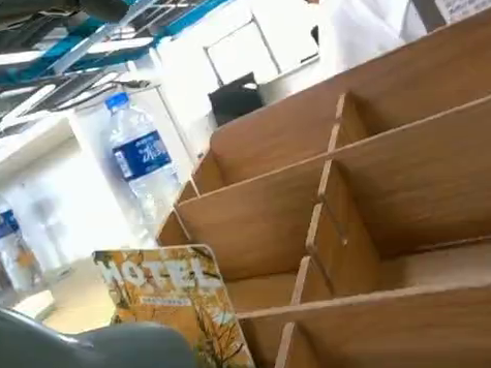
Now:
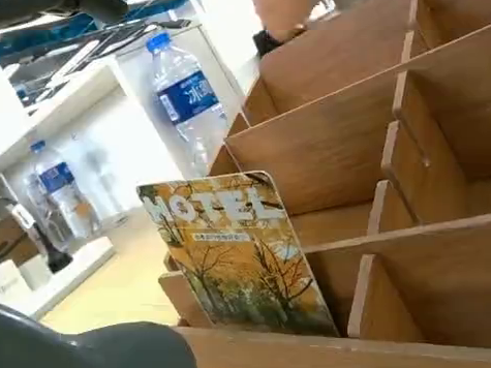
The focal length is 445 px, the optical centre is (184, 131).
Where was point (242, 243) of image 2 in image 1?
[184, 308]
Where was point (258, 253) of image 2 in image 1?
[198, 318]
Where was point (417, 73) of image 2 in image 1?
[340, 162]
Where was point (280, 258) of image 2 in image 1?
[217, 323]
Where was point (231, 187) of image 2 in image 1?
[177, 257]
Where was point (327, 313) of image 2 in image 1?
out of view
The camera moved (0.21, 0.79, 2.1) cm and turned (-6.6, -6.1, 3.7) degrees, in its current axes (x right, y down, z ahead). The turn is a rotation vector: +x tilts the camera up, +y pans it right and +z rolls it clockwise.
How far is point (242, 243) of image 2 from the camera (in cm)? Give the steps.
In image 1: (184, 308)
Lens distortion: small
Without the rotation = (184, 308) rotated by (6.6, 6.1, -3.7) degrees = (240, 250)
Shift in y = 250 - 243 = 7 px, too small to triangulate
Depth: about 13.4 cm
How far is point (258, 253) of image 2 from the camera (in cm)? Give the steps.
In image 1: (198, 318)
Lens distortion: small
Without the rotation = (198, 318) rotated by (6.6, 6.1, -3.7) degrees = (254, 259)
Shift in y = 259 - 253 = 6 px, too small to triangulate
Depth: about 13.2 cm
